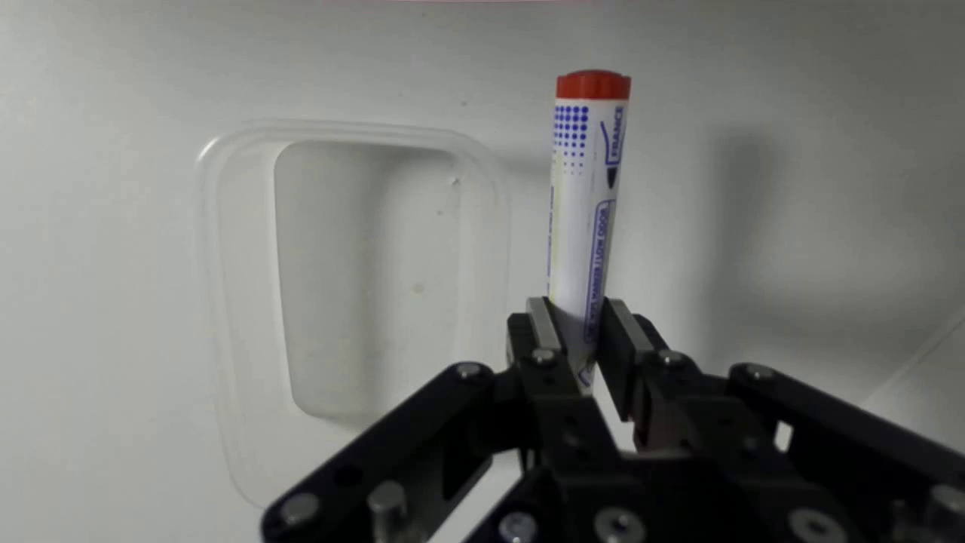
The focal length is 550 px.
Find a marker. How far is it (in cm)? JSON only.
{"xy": [590, 197], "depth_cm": 15.0}
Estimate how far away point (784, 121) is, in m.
0.260
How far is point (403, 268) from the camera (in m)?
0.261
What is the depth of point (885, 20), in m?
0.248
